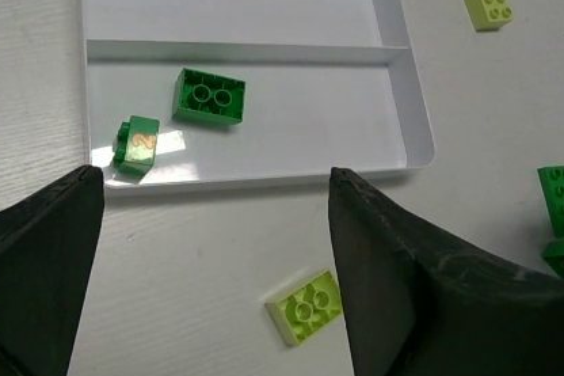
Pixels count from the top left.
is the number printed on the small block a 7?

No, the number printed on it is a 2.

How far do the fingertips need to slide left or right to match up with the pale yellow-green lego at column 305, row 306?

right 5.5 cm

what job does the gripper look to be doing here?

sorting toy bricks into a tray

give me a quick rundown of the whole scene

A white divided tray sits on a pale surface with two dark green toy bricks in its nearer compartment. Lime green bricks lie outside it, one near the gripper and one at the top right, with more dark green ones at the right edge. Two black gripper fingers come in from the lower left and right.

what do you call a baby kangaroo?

a joey

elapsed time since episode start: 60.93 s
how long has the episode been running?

60.93 s

